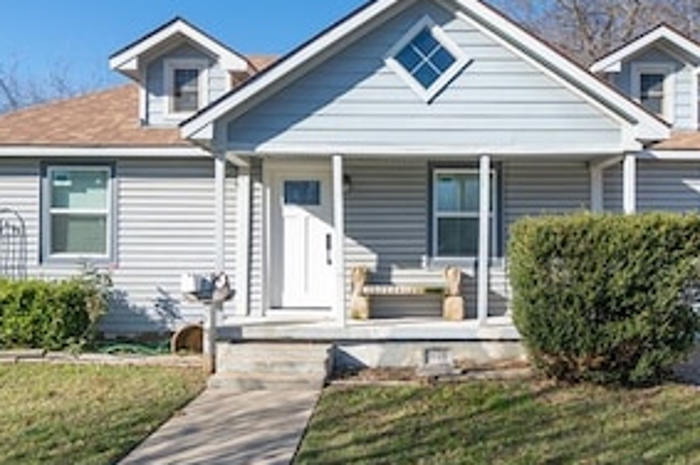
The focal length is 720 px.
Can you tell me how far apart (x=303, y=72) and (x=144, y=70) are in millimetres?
3212

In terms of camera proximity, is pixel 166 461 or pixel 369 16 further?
pixel 369 16

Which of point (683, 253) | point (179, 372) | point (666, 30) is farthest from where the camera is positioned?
point (666, 30)

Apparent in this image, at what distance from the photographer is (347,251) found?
433 inches

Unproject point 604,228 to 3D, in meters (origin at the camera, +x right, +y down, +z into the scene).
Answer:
(2.71, -0.04, 7.32)

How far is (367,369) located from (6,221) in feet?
19.9

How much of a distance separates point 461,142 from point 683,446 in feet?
15.6

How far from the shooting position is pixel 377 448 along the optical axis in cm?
577

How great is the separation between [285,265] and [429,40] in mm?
4098

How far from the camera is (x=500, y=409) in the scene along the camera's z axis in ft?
22.5

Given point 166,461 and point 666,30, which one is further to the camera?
point 666,30

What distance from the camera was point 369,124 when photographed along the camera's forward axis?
30.2 feet

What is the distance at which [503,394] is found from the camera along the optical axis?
741cm

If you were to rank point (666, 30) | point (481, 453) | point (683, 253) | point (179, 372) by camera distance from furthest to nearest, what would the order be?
point (666, 30) → point (179, 372) → point (683, 253) → point (481, 453)

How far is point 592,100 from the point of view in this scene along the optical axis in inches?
359

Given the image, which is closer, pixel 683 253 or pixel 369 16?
pixel 683 253

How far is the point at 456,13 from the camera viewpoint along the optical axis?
30.4 feet

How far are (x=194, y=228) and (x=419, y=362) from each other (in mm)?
4250

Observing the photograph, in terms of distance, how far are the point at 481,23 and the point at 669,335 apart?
460 centimetres

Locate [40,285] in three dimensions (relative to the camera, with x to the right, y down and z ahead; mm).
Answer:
(-3986, 665, 9925)

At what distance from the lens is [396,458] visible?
5494mm

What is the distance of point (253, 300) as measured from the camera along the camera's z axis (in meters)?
10.8

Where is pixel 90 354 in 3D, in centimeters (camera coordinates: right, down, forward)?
(-319, 150, 945)
